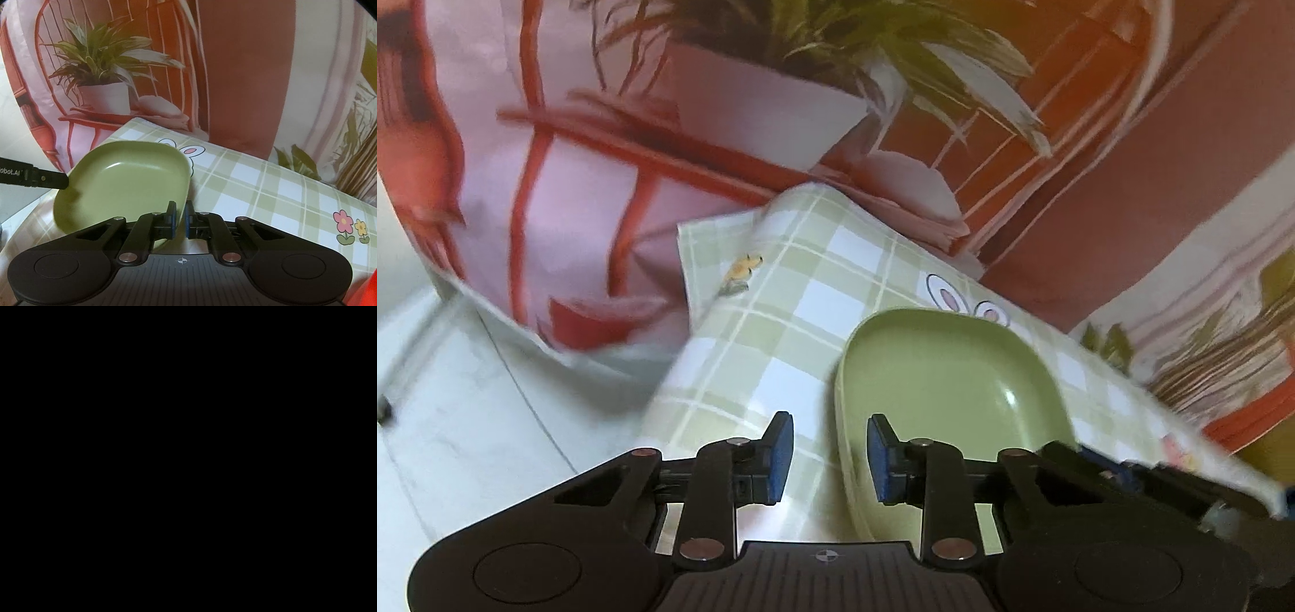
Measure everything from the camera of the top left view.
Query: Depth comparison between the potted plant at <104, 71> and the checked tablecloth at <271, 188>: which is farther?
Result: The potted plant is farther.
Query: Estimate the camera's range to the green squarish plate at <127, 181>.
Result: 18.6 centimeters, roughly.
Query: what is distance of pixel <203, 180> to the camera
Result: It's roughly 21.3 centimeters from the lens.
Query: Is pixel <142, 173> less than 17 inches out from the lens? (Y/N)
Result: Y
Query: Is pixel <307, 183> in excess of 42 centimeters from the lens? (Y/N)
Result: N
